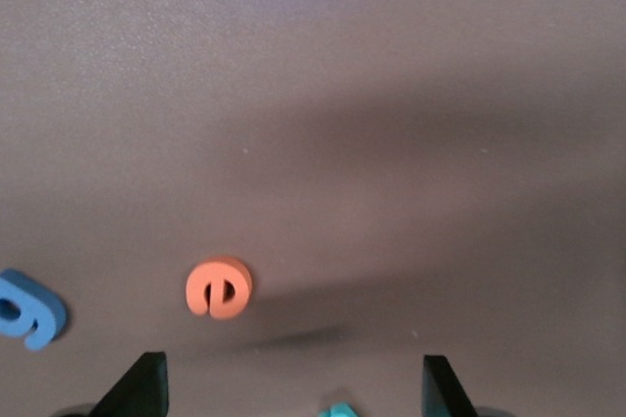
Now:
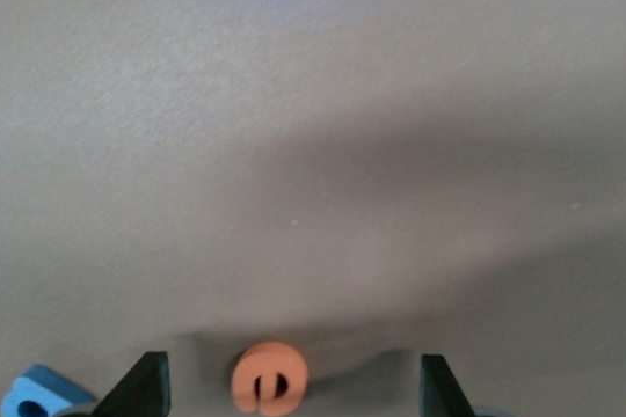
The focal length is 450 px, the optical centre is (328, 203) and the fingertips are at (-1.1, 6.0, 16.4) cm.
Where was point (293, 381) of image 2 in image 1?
[239, 289]
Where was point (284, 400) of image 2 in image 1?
[231, 305]
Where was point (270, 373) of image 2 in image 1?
[218, 280]
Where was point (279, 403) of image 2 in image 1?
[227, 308]
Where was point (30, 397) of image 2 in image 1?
[4, 296]
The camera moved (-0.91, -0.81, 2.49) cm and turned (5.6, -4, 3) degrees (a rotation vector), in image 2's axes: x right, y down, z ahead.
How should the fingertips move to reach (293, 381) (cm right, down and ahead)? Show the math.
Same point in image 1: (239, 289)
Lens distortion: small
Without the rotation = (239, 289) rotated by (-5.6, 4, -3) degrees = (275, 338)
Disparity in y = 338 - 381 = -43 px
Pixels from centre = 338 - 203 = 135 px
Depth = (focal length · move down - pixels from centre · move ahead) / disparity = (450 · (-0.81) - 135 · 2.49) / (-43) = (-364.5 - 336.15) / (-43) = -700.65 / (-43) = 16.3 cm
Right of the camera = (x - centre x) · depth / focal length = (293 - 328) · 16.3 / 450 = -1.3 cm
Down from the camera = (y - centre y) · depth / focal length = (381 - 203) · 16.3 / 450 = 6.4 cm
From the fingertips = (right, down, depth) - fingertips = (-1.3, 6.4, 16.3) - (-1.1, 6.0, 16.4) = (-0.2, 0.4, -0.1) cm
Between the fingers? yes
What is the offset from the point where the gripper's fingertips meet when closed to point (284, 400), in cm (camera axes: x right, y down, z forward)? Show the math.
Same point in image 1: (231, 305)
Lens distortion: small
Without the rotation = (231, 305) rotated by (-5.6, 4, -3) degrees = (268, 355)
Disparity in y = 355 - 400 = -45 px
Pixels from centre = 355 - 203 = 152 px
Depth = (focal length · move down - pixels from centre · move ahead) / disparity = (450 · (-0.81) - 152 · 2.49) / (-45) = (-364.5 - 378.48) / (-45) = -742.98 / (-45) = 16.5 cm
Right of the camera = (x - centre x) · depth / focal length = (284 - 328) · 16.5 / 450 = -1.6 cm
Down from the camera = (y - centre y) · depth / focal length = (400 - 203) · 16.5 / 450 = 7.2 cm
From the fingertips = (right, down, depth) - fingertips = (-1.6, 7.2, 16.5) - (-1.1, 6.0, 16.4) = (-0.5, 1.2, 0.1) cm
Between the fingers? maybe
